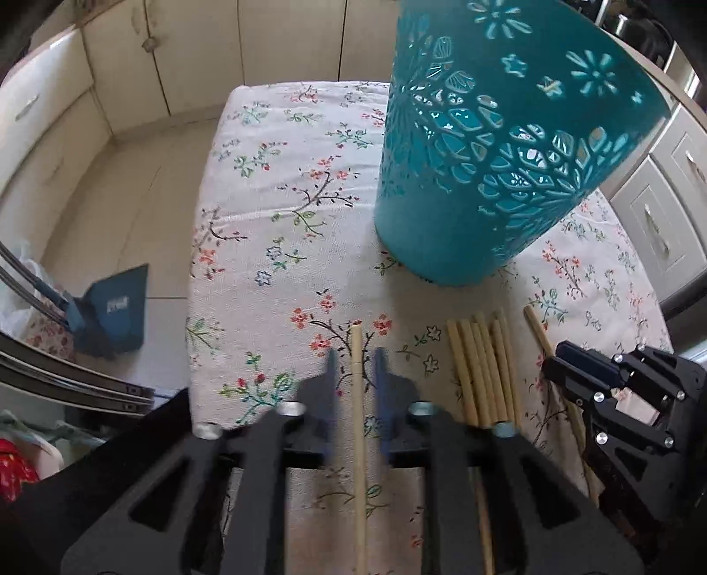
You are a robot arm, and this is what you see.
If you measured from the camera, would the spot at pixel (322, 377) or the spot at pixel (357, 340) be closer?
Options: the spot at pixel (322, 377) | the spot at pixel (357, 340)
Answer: the spot at pixel (322, 377)
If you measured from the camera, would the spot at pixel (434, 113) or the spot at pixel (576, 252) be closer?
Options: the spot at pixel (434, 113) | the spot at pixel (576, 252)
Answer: the spot at pixel (434, 113)
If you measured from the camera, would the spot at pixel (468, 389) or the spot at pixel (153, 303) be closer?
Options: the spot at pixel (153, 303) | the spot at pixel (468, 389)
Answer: the spot at pixel (468, 389)
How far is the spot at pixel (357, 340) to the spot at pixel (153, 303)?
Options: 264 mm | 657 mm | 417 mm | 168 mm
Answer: 657 mm
